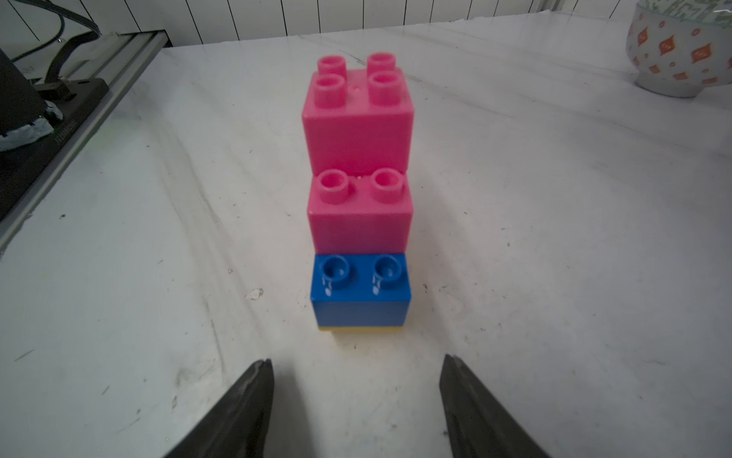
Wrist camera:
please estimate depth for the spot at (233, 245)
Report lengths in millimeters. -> 139mm
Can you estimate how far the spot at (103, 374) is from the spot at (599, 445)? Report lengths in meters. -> 0.181m
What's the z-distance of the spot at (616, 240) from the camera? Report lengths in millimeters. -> 140mm
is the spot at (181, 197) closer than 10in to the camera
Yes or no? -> Yes
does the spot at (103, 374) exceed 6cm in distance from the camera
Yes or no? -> Yes
